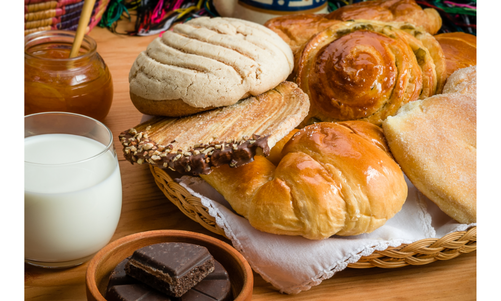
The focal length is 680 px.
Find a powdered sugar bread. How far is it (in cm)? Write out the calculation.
Position in the image: (207, 66)
Endpoints: (130, 85), (289, 48)
Apparent size = √((289 - 130)² + (85 - 48)²) = 163 px
Physical size ≈ 12.1 cm
Depth = focal length × physical size / apparent size = 680 × 12.1 / 163 = 50.5 cm
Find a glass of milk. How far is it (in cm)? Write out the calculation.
Position in the image: (68, 189)
Endpoints: (66, 266), (69, 114)
Apparent size = √((69 - 66)² + (266 - 114)²) = 152 px
Physical size ≈ 9.1 cm
Depth = focal length × physical size / apparent size = 680 × 9.1 / 152 = 40.7 cm
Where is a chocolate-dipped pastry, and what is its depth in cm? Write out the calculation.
Position in the image: (217, 133)
Endpoints: (126, 157), (307, 109)
Apparent size = √((307 - 126)² + (157 - 109)²) = 187 px
Physical size ≈ 13.0 cm
Depth = focal length × physical size / apparent size = 680 × 13.0 / 187 = 47.3 cm
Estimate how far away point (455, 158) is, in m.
0.467
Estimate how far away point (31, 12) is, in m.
0.649
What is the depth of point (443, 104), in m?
0.497
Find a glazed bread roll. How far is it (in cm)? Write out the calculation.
Position in the image: (318, 183)
Endpoints: (217, 190), (402, 174)
Apparent size = √((402 - 217)² + (190 - 174)²) = 186 px
Physical size ≈ 12.0 cm
Depth = focal length × physical size / apparent size = 680 × 12.0 / 186 = 43.9 cm
